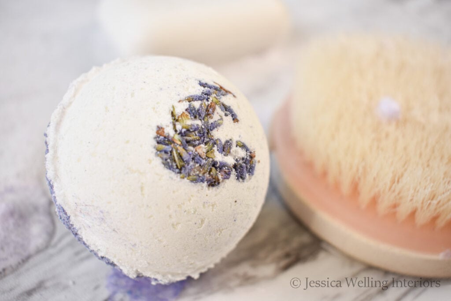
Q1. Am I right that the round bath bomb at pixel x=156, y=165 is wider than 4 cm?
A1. yes

